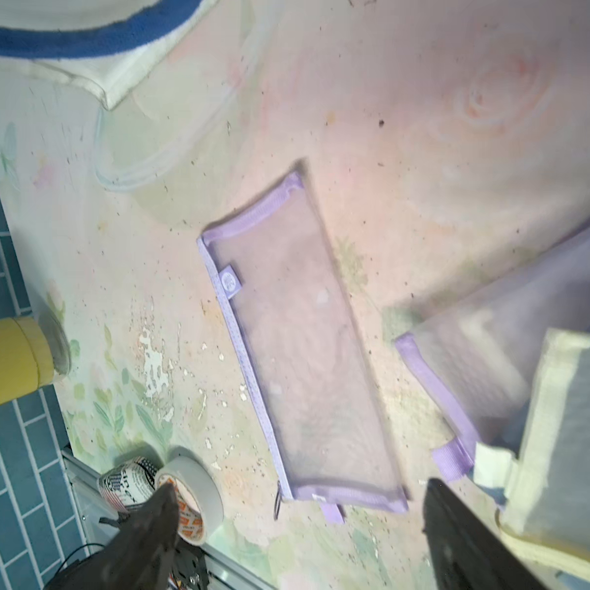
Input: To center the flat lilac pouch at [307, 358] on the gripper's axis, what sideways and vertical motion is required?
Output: 10mm right, then 62mm down
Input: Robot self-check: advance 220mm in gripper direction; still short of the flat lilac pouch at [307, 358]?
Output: nope
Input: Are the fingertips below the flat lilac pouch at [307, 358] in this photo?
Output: yep
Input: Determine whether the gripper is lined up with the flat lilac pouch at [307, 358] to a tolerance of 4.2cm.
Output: nope
